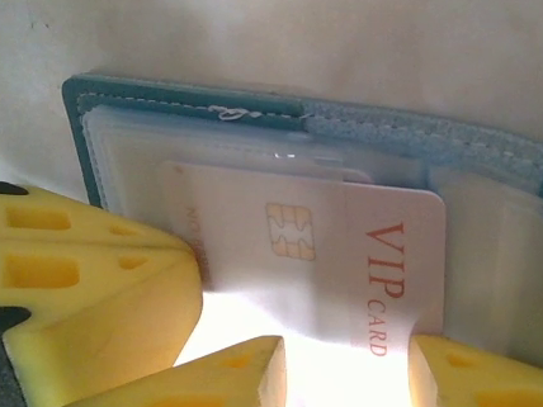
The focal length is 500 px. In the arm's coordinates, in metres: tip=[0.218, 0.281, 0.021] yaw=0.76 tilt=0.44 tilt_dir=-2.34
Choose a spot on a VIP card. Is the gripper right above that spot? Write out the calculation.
VIP card: pixel (359, 241)
Spot straight below the gripper: (359, 342)
Error right in the image ≈ -0.001 m
Error up in the image ≈ 0.023 m
Image right, in the arm's axes = (cos(yaw), sin(yaw)) = (cos(0.76), sin(0.76)) = (0.725, 0.689)
Image up, in the arm's axes = (-sin(yaw), cos(yaw)) = (-0.689, 0.725)
Move = error right · image right + error up · image up = -0.001 · (0.725, 0.689) + 0.023 · (-0.689, 0.725) = (-0.017, 0.016) m
New position = tip + move = (0.218, 0.281) + (-0.017, 0.016) = (0.201, 0.297) m
Length of the move = √((-0.017)² + 0.016²) = 0.023 m
Lined up (within 0.02 m)? 0.023 ≥ 0.02, so no
